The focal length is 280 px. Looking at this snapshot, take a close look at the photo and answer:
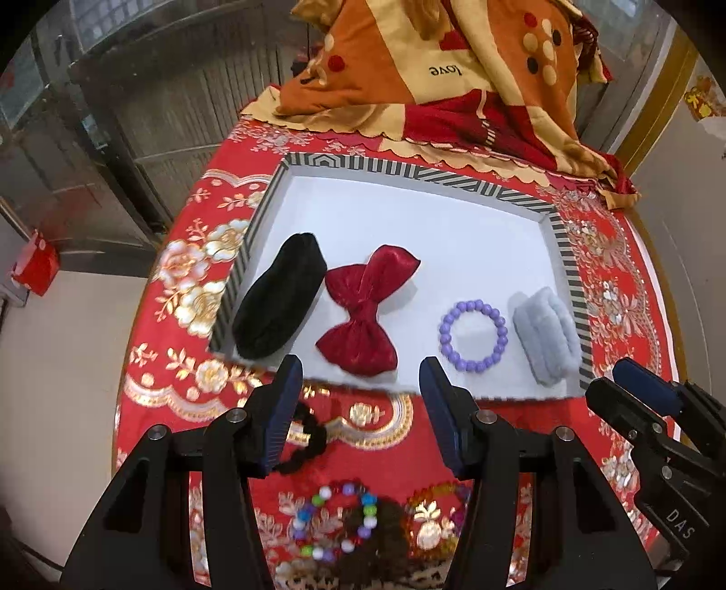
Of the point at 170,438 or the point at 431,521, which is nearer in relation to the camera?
the point at 170,438

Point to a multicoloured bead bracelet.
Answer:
(338, 521)

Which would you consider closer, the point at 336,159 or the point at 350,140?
the point at 336,159

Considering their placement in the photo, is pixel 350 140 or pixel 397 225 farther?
pixel 350 140

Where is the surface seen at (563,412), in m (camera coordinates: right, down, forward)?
(0.203, 0.114, 0.206)

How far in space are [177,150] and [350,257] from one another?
843mm

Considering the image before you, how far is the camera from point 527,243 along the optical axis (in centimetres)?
28.4

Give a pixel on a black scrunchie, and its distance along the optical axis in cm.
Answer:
(306, 443), 19.2 cm

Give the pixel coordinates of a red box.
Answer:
[33,266]

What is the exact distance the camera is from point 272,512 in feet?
0.540

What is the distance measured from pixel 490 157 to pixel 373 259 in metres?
0.286

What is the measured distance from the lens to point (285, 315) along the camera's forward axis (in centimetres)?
19.7

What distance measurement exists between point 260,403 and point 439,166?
1.160ft

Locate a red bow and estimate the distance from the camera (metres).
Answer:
(367, 312), 0.212 metres

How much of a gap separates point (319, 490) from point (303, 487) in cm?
1.4

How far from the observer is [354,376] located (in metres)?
0.209

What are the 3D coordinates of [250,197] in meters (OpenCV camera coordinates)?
(-0.127, -0.117, 0.294)

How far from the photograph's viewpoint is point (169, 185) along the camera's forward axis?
32.27 inches

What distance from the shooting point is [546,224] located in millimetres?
287

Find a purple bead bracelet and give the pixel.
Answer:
(473, 336)

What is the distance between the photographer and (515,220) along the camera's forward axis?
0.297m

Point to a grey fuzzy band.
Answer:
[547, 336]

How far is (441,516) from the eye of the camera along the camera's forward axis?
16.9 centimetres
